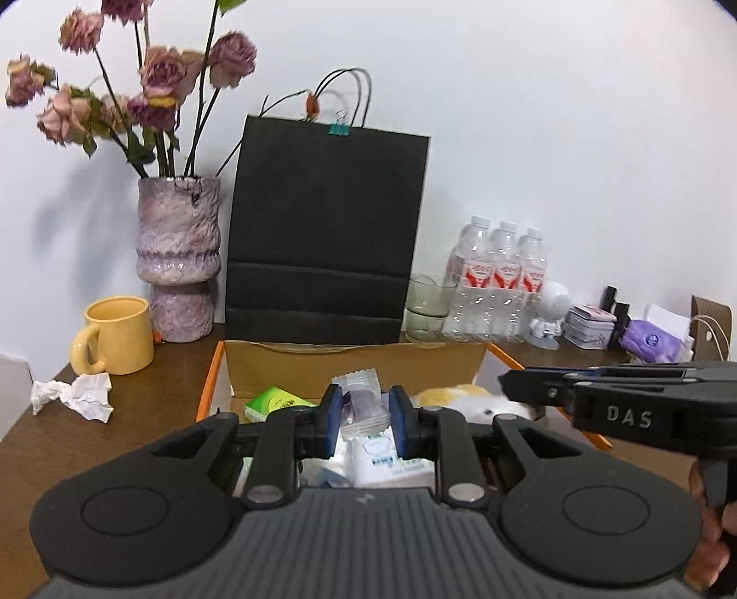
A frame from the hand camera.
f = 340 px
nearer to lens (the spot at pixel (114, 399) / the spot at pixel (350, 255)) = spot at pixel (114, 399)
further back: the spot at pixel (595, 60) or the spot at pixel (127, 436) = spot at pixel (595, 60)
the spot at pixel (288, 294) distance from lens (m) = 0.47
